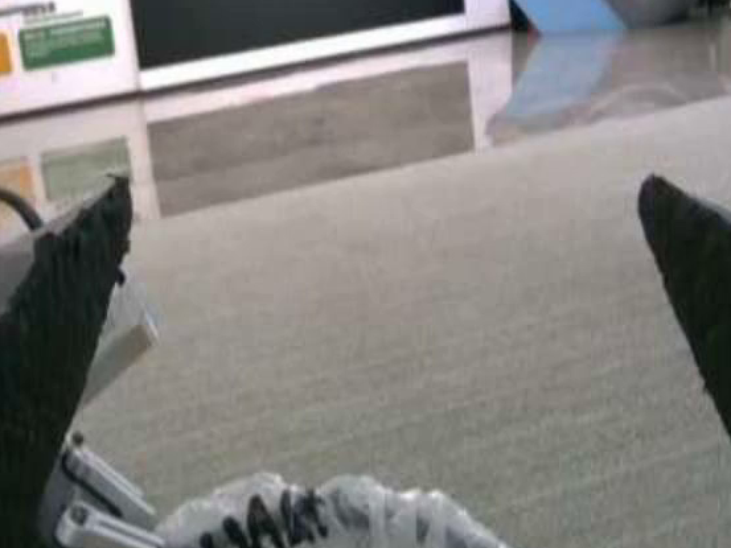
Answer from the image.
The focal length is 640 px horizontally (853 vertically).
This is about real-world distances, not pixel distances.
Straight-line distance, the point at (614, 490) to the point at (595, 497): 3.1 centimetres.
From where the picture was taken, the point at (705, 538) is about 89.6 centimetres away.
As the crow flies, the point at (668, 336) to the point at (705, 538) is 52.9 centimetres.
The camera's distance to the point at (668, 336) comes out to 136.7 centimetres.
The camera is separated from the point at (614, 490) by 100.1 centimetres.
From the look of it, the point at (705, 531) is 90.5 centimetres from the camera.
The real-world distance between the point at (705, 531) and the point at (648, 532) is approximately 7.1 centimetres.
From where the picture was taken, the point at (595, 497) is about 99.6 centimetres away.
